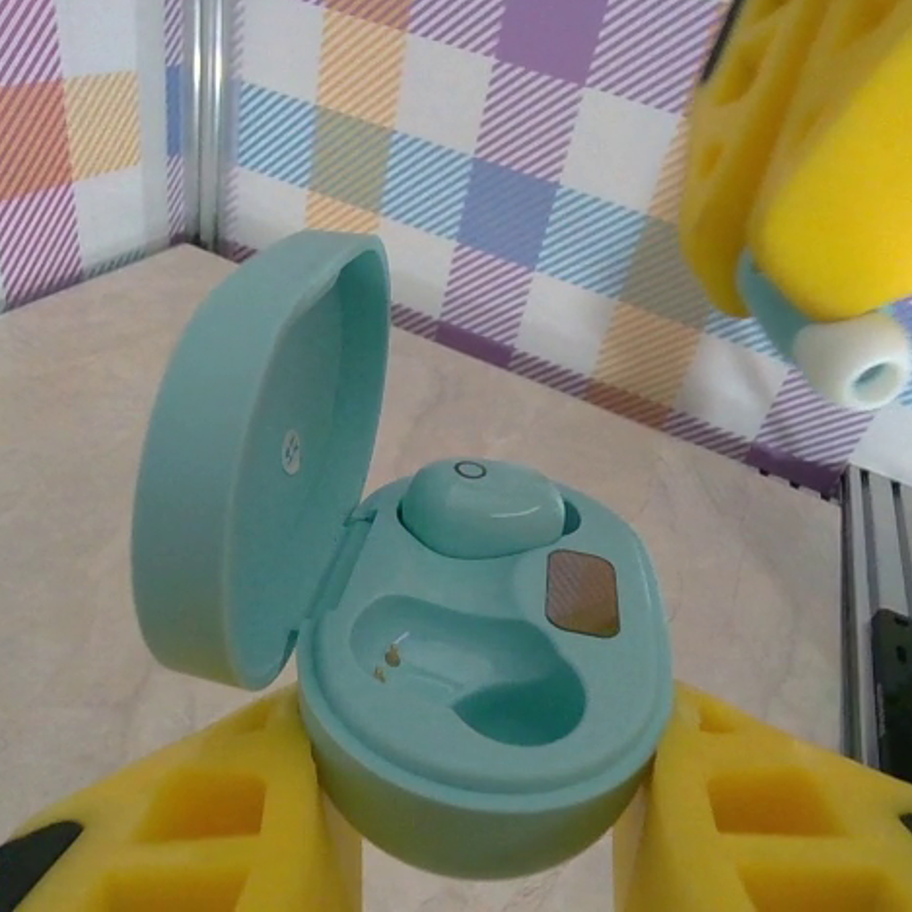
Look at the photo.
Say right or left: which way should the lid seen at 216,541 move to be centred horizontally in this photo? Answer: Right
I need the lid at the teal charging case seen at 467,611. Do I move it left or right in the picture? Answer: Right
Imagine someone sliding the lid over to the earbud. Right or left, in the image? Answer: Right
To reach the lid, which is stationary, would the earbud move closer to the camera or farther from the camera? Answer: Closer
